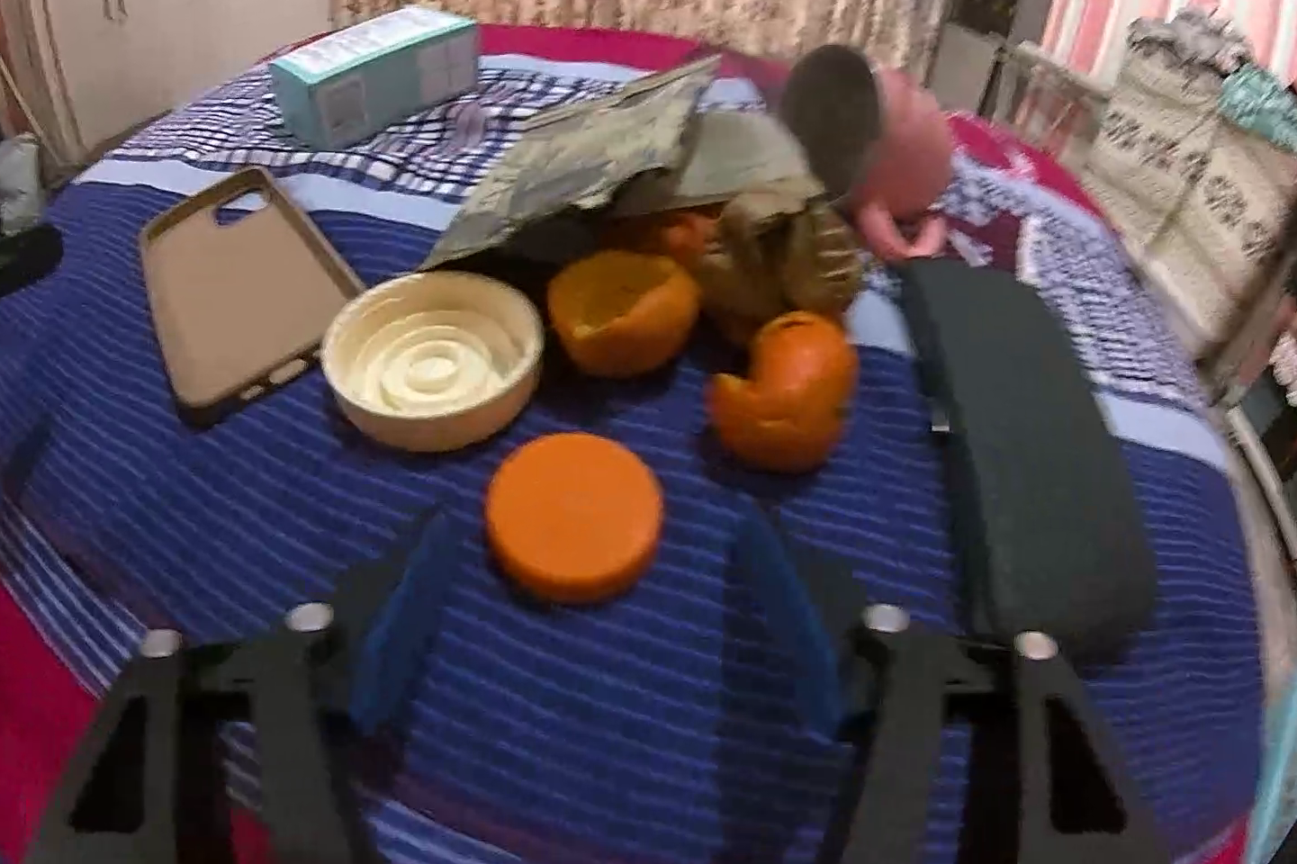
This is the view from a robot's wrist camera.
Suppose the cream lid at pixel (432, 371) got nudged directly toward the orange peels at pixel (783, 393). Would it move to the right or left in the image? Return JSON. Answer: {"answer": "right"}
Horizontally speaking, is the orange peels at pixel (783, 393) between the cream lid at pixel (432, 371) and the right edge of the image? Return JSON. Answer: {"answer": "yes"}
